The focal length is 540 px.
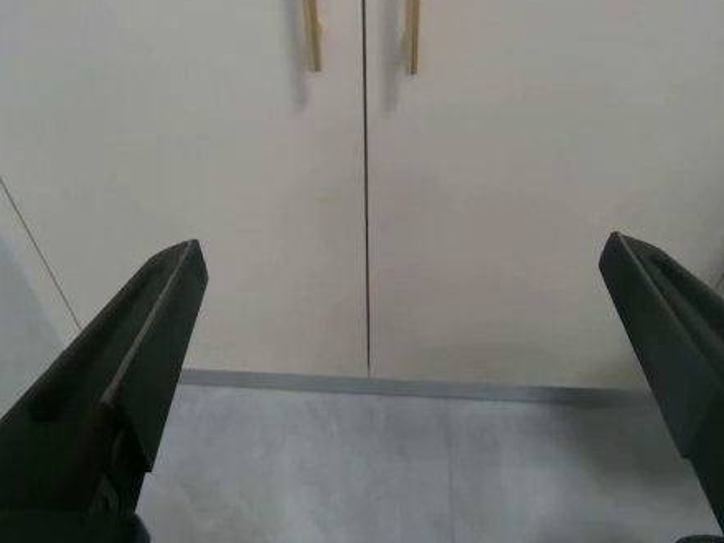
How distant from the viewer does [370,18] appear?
0.421 metres

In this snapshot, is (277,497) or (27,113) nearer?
(27,113)

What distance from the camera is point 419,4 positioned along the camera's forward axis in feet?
1.283

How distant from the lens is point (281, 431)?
786 mm

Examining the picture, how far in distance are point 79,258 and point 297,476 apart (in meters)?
0.399

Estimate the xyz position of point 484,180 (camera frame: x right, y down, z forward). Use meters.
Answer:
(0.115, -0.086, 0.510)

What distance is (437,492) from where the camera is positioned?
71.8 cm

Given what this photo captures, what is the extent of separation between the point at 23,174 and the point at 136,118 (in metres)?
0.152

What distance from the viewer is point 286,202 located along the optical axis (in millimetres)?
545

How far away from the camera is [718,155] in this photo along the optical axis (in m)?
0.472

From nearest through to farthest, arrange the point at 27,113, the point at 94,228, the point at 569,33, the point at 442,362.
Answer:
the point at 569,33 < the point at 27,113 < the point at 94,228 < the point at 442,362

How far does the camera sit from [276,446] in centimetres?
77.0

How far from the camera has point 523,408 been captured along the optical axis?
806 mm

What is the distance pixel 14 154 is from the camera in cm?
53.4

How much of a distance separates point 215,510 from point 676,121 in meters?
0.692

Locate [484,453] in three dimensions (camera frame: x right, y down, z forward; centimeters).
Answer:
(17.3, 25.8, 75.6)

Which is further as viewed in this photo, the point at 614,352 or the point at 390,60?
the point at 614,352

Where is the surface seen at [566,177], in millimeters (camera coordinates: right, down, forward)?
(191, -88, 500)

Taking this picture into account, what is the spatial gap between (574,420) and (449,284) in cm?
35.1

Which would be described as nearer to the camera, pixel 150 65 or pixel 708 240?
pixel 150 65

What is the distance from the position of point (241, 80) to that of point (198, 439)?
1.750 ft

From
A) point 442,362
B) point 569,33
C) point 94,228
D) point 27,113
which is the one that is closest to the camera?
point 569,33

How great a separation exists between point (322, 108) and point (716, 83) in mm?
326
